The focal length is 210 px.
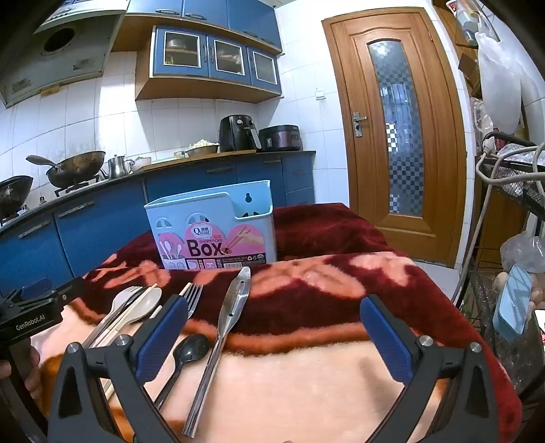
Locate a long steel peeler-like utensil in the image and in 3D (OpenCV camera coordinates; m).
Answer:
(235, 303), at (-0.037, 0.066, 0.196)

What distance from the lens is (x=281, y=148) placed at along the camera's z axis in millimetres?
1394

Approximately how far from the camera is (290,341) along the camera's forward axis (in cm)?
15.0

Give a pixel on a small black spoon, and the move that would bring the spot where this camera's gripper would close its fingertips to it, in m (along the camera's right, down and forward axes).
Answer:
(191, 348), offset (-0.067, 0.053, 0.013)

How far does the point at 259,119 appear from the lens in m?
1.688

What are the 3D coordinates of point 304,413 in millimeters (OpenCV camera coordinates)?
(18, 105, 90)

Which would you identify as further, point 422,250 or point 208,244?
point 422,250

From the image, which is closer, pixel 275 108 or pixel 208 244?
pixel 208 244

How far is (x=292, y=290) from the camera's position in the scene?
0.217 metres

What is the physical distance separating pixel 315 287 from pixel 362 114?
56.15 inches

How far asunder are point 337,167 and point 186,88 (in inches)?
47.15

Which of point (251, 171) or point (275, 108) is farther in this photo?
point (275, 108)

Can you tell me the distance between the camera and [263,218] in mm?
270

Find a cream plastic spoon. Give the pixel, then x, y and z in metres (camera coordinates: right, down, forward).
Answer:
(146,303), at (-0.146, 0.078, 0.202)

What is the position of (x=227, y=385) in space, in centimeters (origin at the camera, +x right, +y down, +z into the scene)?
(-3.1, 10.2, 11.5)

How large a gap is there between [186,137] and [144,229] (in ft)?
2.804

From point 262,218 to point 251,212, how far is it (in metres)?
0.059

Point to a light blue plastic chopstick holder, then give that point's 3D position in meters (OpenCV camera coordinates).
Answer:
[211, 222], at (-0.081, -0.019, 0.267)

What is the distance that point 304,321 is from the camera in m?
0.170

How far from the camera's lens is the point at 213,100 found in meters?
1.322

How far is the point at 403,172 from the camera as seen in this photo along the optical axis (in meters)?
1.155
